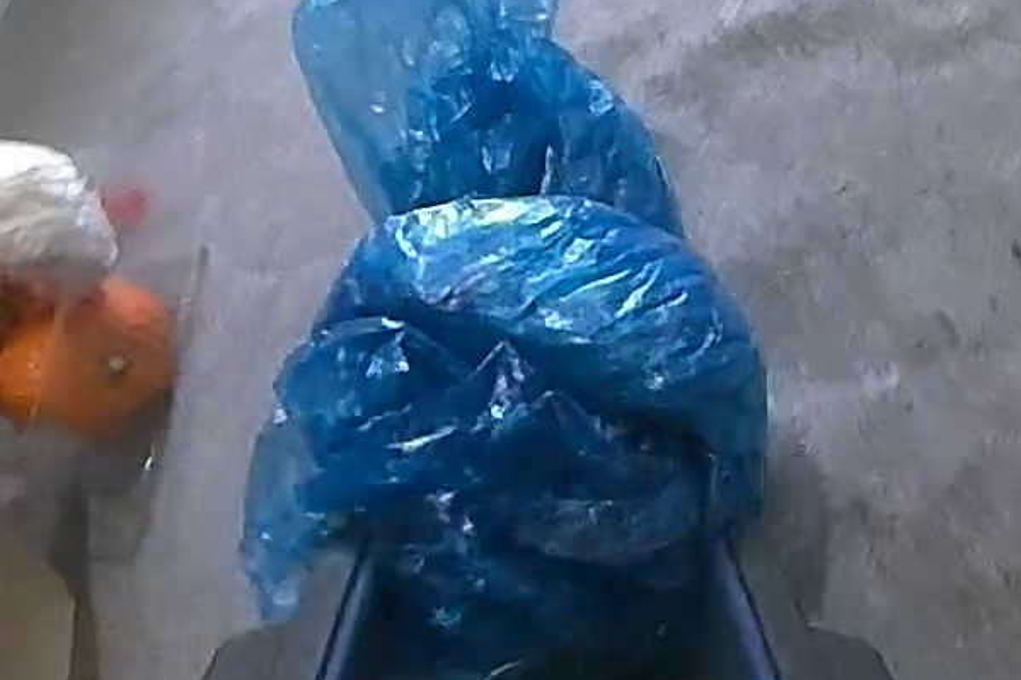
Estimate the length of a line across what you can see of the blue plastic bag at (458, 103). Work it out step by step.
Real size ≈ 4.1 cm
Endpoints: (340, 158), (568, 54)
Apparent size = sqrt((568 - 340)^2 + (158 - 54)^2) = 251 px
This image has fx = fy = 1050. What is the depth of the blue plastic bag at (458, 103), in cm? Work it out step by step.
Depth = focal length * real size / apparent size = 1050 * 4.1 / 251 = 17.2 cm
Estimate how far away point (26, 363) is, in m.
0.231
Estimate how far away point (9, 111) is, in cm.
38.8
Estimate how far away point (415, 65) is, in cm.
16.9
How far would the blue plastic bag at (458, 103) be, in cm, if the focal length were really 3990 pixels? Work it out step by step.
Depth = focal length * real size / apparent size = 3990 * 4.1 / 251 = 65.2 cm
